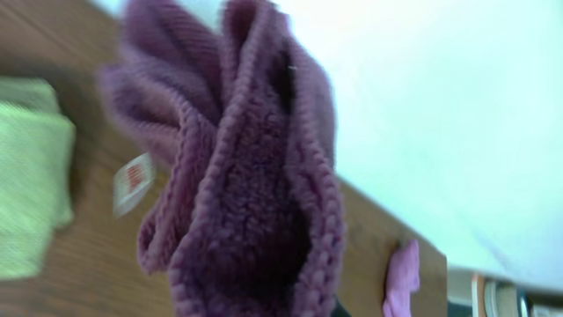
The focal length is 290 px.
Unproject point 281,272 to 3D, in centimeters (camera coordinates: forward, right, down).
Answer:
(7.5, -0.1, 3.0)

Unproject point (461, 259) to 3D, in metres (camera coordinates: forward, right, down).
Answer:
(1.004, 0.630, 0.354)

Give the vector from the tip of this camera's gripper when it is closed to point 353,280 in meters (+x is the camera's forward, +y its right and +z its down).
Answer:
(0.457, 0.136, 0.201)

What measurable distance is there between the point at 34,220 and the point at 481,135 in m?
0.527

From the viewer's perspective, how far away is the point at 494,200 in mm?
589

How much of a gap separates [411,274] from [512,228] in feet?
0.954

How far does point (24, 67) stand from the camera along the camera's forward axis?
25.5cm

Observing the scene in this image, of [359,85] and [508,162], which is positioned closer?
[359,85]

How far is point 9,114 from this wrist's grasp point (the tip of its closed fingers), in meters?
0.189

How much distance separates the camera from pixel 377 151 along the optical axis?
50.4 cm

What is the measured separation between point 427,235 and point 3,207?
0.910 metres

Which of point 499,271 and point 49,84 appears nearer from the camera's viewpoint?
point 49,84

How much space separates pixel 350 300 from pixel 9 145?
54.1 centimetres

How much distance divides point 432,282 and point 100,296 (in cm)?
84.4

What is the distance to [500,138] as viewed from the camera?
1.390 feet

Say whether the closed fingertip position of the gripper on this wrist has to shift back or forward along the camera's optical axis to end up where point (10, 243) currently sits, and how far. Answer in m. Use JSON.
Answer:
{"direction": "forward", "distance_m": 0.092}

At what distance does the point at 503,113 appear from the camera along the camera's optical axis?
380mm

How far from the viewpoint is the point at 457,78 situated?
34.4 cm

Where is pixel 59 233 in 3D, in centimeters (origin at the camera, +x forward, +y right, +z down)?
(25.5, -20.3, 6.7)

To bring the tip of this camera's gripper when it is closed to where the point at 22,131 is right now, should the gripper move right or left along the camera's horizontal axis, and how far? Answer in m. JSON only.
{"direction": "left", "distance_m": 0.161}

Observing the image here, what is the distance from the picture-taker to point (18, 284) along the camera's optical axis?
9.18 inches

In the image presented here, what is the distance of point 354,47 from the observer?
1.082 ft

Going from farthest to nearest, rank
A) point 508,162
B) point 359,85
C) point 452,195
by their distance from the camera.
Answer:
1. point 452,195
2. point 508,162
3. point 359,85

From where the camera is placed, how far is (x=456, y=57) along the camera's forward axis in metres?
0.320

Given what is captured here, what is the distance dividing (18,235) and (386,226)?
652mm

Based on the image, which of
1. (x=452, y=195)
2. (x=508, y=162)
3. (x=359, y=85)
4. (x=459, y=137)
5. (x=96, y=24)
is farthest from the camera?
(x=452, y=195)

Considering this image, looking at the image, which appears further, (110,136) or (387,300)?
(387,300)
